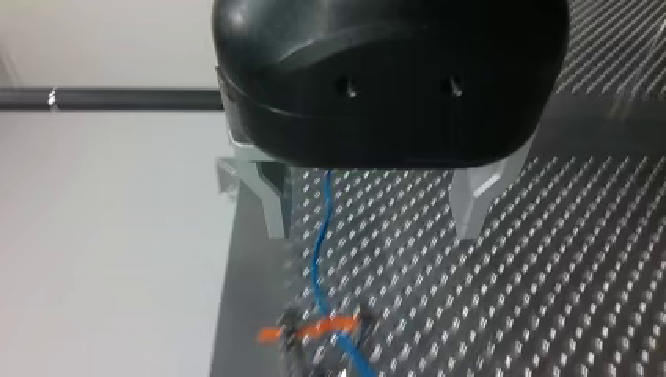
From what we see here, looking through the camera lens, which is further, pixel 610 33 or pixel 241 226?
pixel 610 33

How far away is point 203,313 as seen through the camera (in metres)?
0.361

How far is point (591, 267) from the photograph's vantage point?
397mm

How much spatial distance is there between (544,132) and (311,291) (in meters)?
0.336

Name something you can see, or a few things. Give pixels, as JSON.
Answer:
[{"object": "blue cable", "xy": [316, 253]}, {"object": "orange clip", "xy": [314, 329]}]

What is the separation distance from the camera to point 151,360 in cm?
33.1

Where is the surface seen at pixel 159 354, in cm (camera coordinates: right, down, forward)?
(-12.5, 10.6, 33.5)

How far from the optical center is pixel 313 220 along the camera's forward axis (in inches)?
16.72

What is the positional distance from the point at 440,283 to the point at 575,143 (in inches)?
10.32

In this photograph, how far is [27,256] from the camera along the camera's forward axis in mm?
402

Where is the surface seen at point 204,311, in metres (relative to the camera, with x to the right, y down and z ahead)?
(-0.101, 0.082, 0.362)

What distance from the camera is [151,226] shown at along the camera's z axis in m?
0.434

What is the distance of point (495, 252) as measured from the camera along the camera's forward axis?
1.333ft

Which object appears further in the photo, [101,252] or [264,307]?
[101,252]

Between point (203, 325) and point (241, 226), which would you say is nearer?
point (203, 325)

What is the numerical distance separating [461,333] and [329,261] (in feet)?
0.381

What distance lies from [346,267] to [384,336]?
0.222ft

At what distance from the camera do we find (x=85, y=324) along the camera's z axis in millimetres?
353
